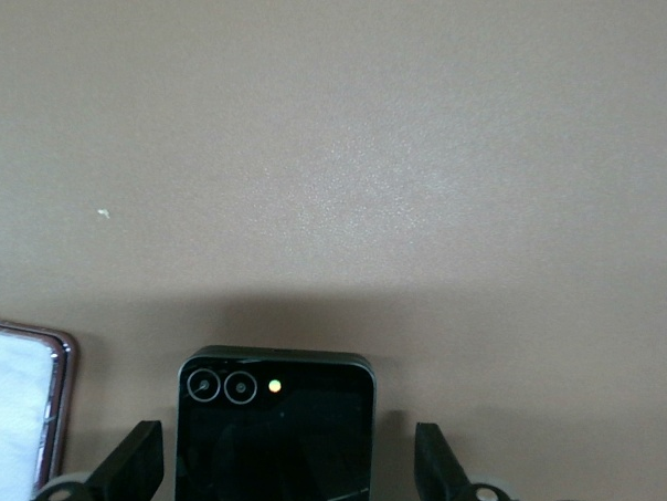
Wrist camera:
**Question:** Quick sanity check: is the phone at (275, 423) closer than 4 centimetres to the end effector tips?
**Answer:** Yes.

